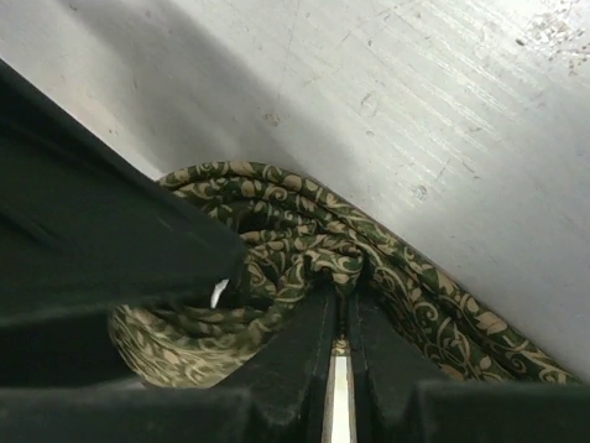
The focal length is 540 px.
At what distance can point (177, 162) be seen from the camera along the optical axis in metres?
0.184

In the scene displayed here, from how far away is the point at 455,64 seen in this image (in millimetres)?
92

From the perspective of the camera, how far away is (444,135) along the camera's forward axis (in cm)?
10.2

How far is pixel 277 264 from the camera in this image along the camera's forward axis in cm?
14.3

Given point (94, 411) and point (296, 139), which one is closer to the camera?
point (94, 411)

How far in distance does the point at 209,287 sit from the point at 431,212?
0.051 m

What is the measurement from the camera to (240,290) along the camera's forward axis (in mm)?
142

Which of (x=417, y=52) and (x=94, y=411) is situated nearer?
(x=94, y=411)

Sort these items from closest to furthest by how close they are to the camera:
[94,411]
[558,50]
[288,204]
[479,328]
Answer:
[94,411] < [558,50] < [479,328] < [288,204]

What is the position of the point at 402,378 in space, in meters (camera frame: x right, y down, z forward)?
(0.017, 0.024, 0.081)

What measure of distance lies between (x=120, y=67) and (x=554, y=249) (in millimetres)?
138

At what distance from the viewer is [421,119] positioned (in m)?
0.104

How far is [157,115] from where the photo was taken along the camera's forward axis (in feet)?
0.573

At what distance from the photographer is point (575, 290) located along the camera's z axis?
0.329 ft

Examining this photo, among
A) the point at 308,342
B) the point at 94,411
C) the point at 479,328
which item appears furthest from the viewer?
the point at 479,328

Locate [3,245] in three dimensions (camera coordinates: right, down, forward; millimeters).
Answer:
(-54, 5, 106)

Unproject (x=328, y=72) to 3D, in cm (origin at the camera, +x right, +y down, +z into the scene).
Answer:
(0.7, -3.1, 11.4)

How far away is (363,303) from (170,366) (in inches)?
2.13

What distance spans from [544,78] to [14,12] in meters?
0.192

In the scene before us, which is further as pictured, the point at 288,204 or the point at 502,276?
the point at 288,204

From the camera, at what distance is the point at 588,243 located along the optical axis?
0.303 ft

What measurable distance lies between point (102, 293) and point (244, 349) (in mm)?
40

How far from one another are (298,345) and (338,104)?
5.2 cm
